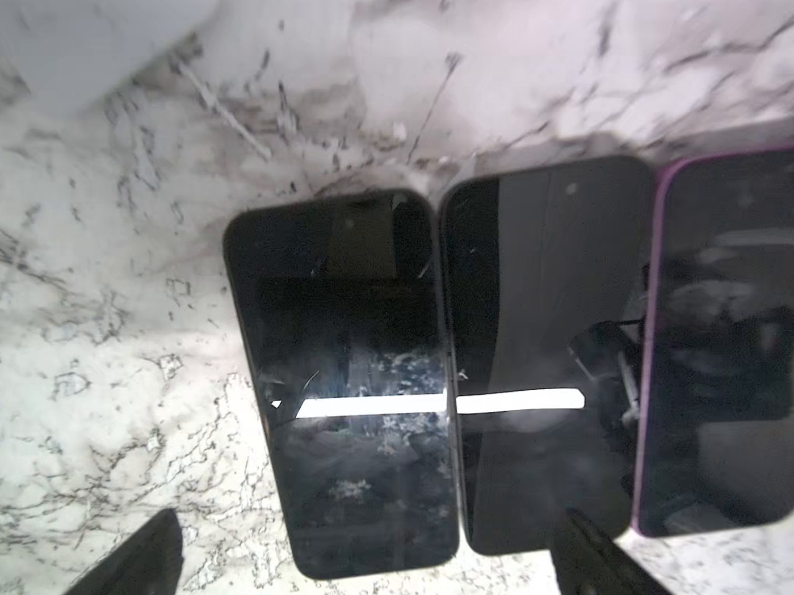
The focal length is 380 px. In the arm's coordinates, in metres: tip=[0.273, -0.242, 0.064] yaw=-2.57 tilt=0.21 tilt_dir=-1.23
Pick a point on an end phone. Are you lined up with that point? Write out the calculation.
End phone: at (346, 379)
Spot straight below the gripper: (352, 418)
Gap right in the picture ≈ -0.002 m
Gap up in the picture ≈ 0.016 m
Picture right, in the arm's axes = (cos(yaw), sin(yaw)) = (cos(-2.57), sin(-2.57)) = (-0.841, -0.541)
Picture up, in the arm's axes = (-sin(yaw), cos(yaw)) = (0.541, -0.841)
Move = gap right * picture right + gap up * picture up = -0.002 * (-0.841, -0.541) + 0.016 * (0.541, -0.841) = (0.010, -0.012) m
Goal = tip + move = (0.273, -0.242) + (0.010, -0.012) = (0.283, -0.254) m
Distance to move = sqrt(0.010^2 + (-0.012)^2) = 0.016 m
Lined up (within 0.02 m)? 0.016 < 0.02, so yes
